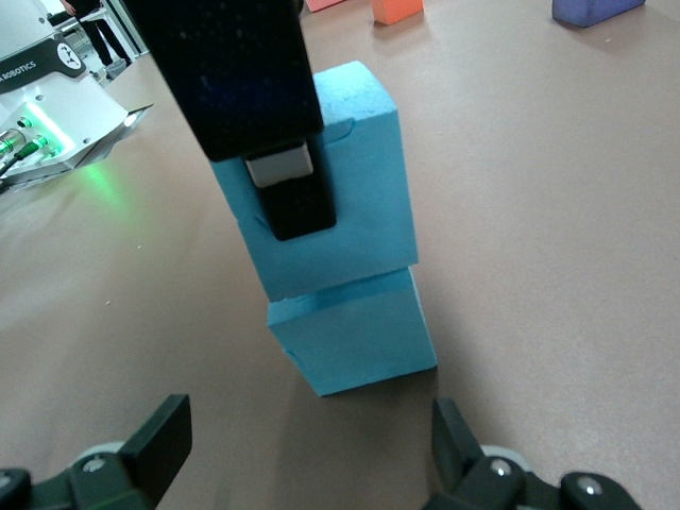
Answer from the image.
Which has the larger depth value, the spot at (502, 99) or the spot at (409, 311)?
=> Probably the spot at (502, 99).
Which has the larger depth value, the spot at (463, 169) or the spot at (431, 389)?
=> Probably the spot at (463, 169).
Which has the larger depth value, the spot at (525, 160) or the spot at (27, 245)?
=> Probably the spot at (27, 245).
